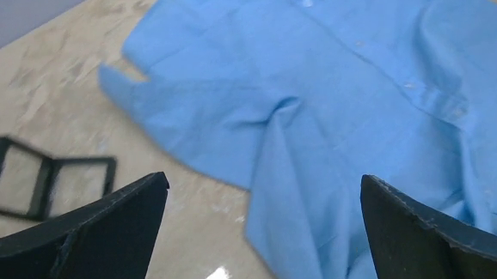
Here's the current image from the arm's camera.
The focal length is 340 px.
* **the light-blue garment @ (333,55) left or right of hand:** Right
* **end effector advance needed to reach the light-blue garment @ (333,55):** 10 inches
